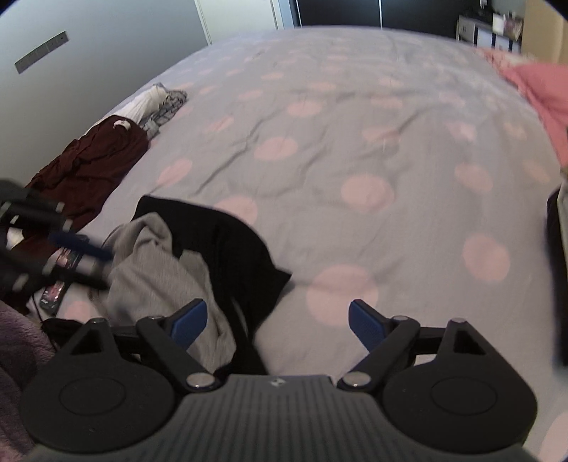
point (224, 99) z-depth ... 23.7 inches
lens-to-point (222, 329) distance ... 8.5 inches
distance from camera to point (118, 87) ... 59.4 inches
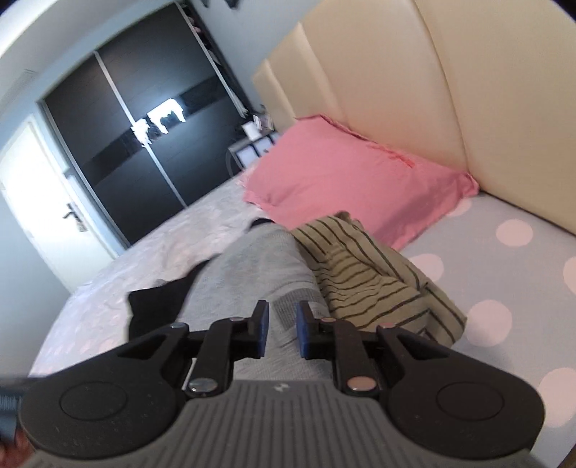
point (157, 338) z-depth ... 3.0 inches
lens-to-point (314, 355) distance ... 3.4 inches
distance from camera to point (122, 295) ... 37.1 inches
